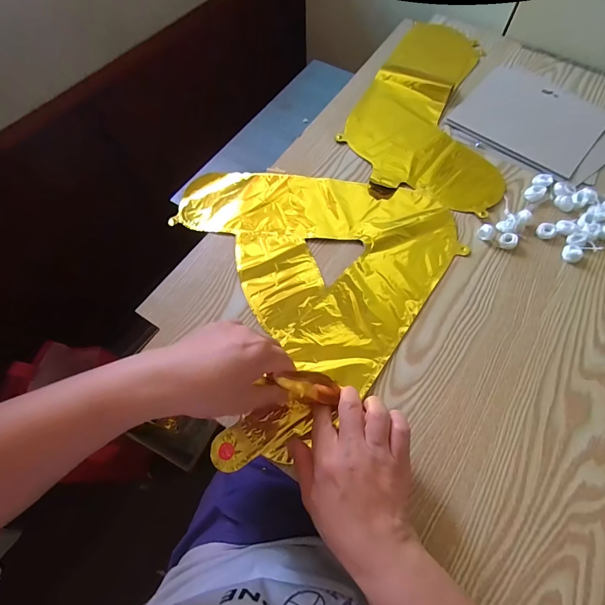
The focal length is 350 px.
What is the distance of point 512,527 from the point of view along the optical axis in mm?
310

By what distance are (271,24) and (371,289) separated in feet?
2.95

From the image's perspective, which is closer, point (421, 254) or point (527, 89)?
point (421, 254)

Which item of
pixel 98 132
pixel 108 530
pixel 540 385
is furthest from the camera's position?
pixel 108 530

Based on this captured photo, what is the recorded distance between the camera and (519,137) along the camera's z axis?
52.5 cm

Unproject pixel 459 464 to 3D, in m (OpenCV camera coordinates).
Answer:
(0.150, 0.155, 0.332)

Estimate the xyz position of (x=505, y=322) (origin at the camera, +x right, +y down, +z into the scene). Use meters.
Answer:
(0.233, 0.023, 0.397)

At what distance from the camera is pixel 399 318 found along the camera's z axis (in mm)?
400

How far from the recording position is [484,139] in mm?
529

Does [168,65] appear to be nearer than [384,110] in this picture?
No

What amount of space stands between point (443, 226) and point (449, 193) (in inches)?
2.41

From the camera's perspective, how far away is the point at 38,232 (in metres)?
0.92

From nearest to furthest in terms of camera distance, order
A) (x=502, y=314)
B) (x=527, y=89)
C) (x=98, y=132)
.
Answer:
(x=502, y=314)
(x=527, y=89)
(x=98, y=132)

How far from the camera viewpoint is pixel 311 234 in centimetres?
45.0

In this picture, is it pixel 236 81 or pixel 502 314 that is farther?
pixel 236 81

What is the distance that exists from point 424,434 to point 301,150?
0.42 meters

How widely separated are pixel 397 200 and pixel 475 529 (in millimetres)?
382

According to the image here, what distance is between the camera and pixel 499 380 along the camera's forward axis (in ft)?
1.21

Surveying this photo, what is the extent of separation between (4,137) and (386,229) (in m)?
0.75

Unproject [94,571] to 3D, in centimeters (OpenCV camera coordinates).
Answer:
(-62.8, 81.2, 104.8)

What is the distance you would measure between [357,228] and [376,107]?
0.807ft

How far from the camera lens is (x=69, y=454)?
0.809 ft

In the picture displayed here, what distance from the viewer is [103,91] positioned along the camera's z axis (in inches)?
29.95
